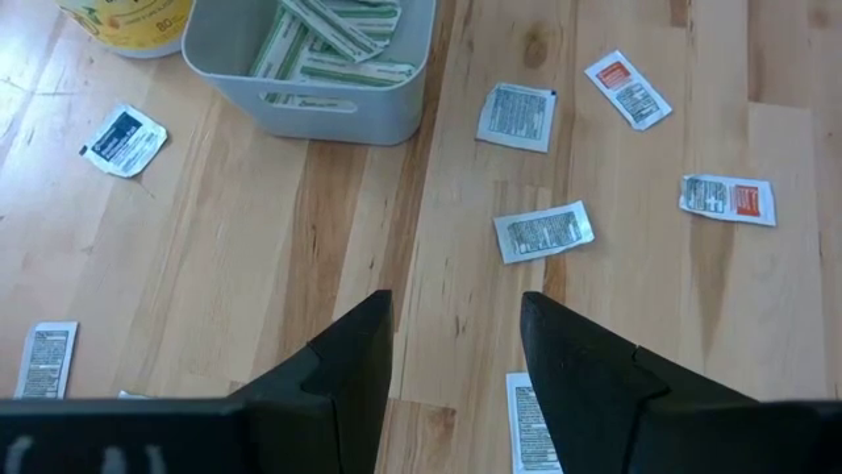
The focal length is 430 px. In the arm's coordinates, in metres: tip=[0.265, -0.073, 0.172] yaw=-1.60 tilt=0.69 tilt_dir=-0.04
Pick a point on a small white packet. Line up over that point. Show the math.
Small white packet: at (724, 198)
Spot straight below the gripper: (438, 358)
Error right in the image ≈ 0.195 m
Error up in the image ≈ 0.103 m
Image right, in the arm's axes = (cos(yaw), sin(yaw)) = (cos(-1.60), sin(-1.60)) = (-0.029, -1.000)
Image up, in the arm's axes = (-sin(yaw), cos(yaw)) = (1.000, -0.029)
Move = error right · image right + error up · image up = 0.195 · (-0.029, -1.000) + 0.103 · (1.000, -0.029) = (0.097, -0.198) m
New position = tip + move = (0.265, -0.073) + (0.097, -0.198) = (0.362, -0.271) m
Distance to move = √(0.097² + (-0.198)²) = 0.220 m
Lined up already (within 0.02 m)? 0.220 ≥ 0.02, so no
